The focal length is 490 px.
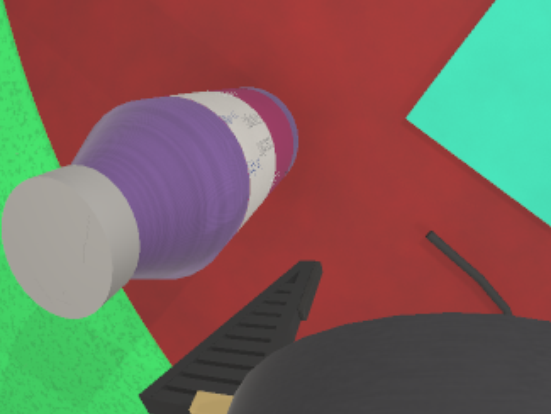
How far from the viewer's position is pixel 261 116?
196 millimetres

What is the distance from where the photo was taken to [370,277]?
263mm

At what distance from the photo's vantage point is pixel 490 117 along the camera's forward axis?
22.5 centimetres

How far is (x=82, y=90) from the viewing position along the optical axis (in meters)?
0.270

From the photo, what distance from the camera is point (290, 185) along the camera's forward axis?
0.258m

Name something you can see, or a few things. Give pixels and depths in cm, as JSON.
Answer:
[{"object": "tile", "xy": [543, 95], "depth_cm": 21.7}, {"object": "bottle", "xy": [165, 192], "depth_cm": 12.0}]

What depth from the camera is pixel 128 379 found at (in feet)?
1.050

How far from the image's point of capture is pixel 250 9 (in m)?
0.239

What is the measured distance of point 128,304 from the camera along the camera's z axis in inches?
11.91
